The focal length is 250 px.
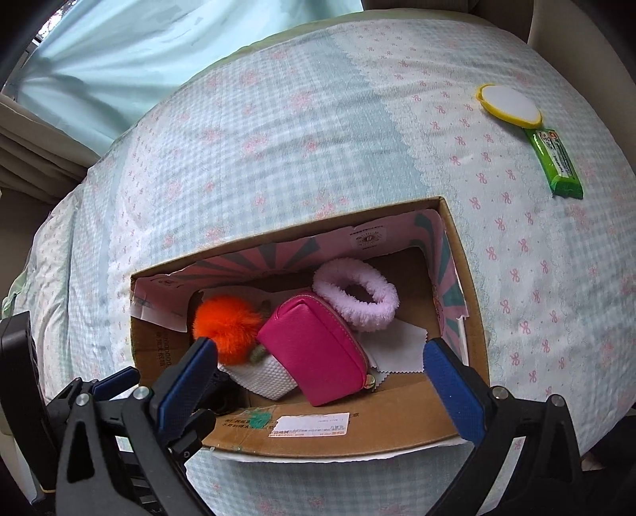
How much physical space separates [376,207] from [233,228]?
8.53 inches

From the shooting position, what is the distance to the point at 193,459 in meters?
0.268

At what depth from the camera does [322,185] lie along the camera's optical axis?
0.288 m

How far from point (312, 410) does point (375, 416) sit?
0.208ft

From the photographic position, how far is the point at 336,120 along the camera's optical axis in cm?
30.0

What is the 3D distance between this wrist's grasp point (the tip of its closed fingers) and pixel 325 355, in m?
0.075

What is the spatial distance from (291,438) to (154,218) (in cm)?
42.1

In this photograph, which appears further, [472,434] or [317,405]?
[317,405]

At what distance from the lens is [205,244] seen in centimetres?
32.2

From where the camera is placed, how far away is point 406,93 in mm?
280

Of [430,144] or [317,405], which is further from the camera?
[430,144]

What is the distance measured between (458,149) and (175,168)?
47.3cm

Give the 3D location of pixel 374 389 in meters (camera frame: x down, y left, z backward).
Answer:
(0.120, -0.057, -0.226)

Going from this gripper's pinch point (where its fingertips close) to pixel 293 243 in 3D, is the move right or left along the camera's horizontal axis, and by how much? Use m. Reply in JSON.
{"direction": "left", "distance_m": 0.021}

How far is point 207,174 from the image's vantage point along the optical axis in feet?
1.130

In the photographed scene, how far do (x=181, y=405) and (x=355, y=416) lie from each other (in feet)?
0.499

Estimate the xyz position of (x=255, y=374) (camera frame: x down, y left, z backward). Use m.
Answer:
(0.106, 0.066, -0.233)

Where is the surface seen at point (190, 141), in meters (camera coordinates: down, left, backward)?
(-0.256, 0.251, -0.380)

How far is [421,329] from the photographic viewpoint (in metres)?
0.226

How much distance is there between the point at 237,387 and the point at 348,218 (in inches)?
9.05

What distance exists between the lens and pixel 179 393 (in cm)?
7.3

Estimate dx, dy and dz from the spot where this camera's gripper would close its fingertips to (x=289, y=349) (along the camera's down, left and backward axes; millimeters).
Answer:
(28, 25, -68)

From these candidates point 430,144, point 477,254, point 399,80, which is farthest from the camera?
point 399,80

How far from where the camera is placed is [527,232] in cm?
21.0

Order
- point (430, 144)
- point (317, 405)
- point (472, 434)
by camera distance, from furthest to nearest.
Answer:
point (430, 144) > point (317, 405) > point (472, 434)

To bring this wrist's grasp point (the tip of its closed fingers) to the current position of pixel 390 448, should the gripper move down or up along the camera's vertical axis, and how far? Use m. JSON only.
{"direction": "down", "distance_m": 0.082}
